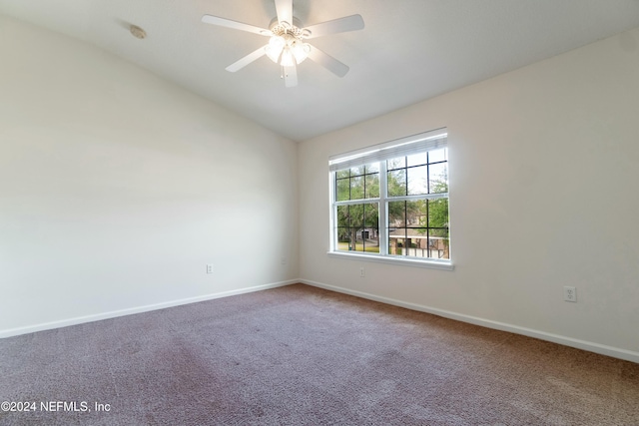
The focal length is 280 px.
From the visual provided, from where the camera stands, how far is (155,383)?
1846mm

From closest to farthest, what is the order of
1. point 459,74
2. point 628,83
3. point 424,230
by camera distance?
point 628,83 → point 459,74 → point 424,230

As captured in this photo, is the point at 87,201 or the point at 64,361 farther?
the point at 87,201

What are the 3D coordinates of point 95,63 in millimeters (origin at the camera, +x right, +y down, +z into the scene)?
(-2487, -1662, 3154)

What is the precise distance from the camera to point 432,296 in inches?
123

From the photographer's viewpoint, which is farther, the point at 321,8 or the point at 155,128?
the point at 155,128

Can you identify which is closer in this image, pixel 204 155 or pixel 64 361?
pixel 64 361

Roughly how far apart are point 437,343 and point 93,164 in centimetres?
389

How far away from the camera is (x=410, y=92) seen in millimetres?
3072

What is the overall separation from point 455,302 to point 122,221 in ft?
12.4

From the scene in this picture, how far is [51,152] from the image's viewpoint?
9.48ft

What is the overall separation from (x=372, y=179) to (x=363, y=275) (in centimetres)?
132

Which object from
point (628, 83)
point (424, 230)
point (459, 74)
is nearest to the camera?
point (628, 83)

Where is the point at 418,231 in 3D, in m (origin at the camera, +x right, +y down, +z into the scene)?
(1.17, 0.22, 3.36)

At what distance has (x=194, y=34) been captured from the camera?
272 cm

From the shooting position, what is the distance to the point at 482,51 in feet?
7.89

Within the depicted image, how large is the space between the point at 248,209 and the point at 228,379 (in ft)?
8.88

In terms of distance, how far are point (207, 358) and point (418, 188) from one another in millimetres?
2749

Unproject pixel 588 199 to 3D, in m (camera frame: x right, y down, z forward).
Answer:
(2.11, -0.11, 2.23)

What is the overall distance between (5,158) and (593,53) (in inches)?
203

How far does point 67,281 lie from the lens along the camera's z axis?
293 cm

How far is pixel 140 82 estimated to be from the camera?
11.2ft

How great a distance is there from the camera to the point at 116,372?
1.99 meters
